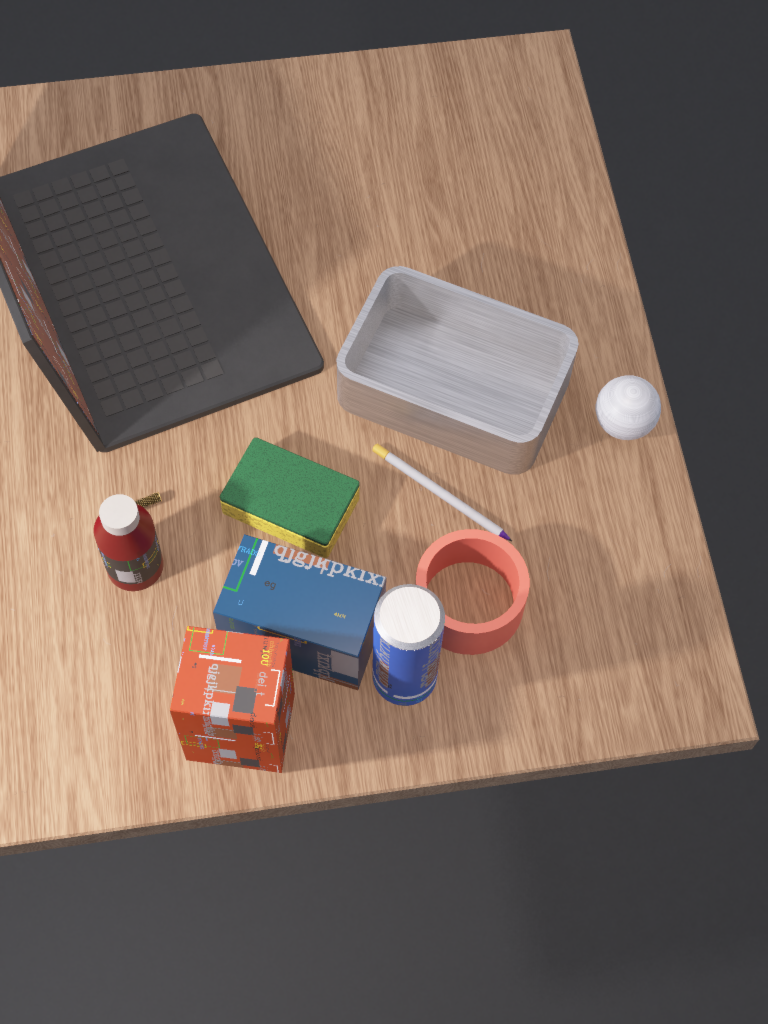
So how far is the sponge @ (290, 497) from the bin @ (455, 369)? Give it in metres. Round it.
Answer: About 0.2 meters.
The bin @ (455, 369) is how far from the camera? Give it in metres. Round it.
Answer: Looks like 1.4 meters.
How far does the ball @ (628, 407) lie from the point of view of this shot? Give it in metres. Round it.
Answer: About 1.3 meters from the camera.
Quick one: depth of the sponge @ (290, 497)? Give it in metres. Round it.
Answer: It's roughly 1.3 meters from the lens.
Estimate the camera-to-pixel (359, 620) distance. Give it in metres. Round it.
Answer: Around 1.2 meters.
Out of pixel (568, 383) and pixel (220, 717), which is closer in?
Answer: Looks like pixel (220, 717).
